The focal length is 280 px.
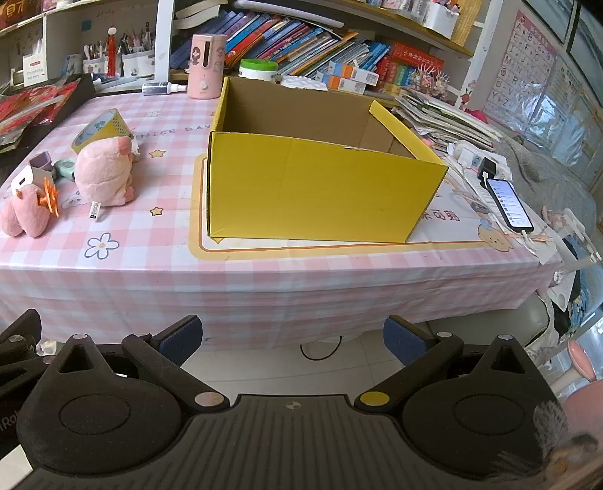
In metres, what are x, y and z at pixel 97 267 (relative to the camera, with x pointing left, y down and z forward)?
(0.196, 0.018, 0.237)

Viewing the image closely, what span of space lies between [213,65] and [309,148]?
50.7cm

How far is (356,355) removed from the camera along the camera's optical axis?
1.059m

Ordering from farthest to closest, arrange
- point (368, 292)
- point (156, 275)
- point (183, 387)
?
point (368, 292), point (156, 275), point (183, 387)

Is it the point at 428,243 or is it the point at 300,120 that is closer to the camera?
the point at 428,243

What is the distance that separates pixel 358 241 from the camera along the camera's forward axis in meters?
0.338

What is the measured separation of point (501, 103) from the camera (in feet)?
3.520

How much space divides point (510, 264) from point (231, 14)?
908mm

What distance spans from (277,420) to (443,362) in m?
0.053

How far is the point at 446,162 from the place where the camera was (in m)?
0.631

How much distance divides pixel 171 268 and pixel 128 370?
0.638 ft

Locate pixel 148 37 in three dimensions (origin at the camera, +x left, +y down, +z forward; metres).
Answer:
(0.473, -0.705, 0.644)

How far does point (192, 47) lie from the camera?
513mm

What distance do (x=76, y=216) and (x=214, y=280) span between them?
20.3 centimetres

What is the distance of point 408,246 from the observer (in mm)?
355

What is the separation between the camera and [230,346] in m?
0.391

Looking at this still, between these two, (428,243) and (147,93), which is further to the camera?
(147,93)

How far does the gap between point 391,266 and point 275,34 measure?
73.7cm

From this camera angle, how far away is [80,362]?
0.067 meters

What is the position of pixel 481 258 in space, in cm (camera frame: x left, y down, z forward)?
(-30.6, 1.2, 38.0)

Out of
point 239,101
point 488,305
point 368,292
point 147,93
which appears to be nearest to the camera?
point 368,292

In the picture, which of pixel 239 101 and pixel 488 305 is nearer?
pixel 239 101

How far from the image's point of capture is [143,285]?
0.262m
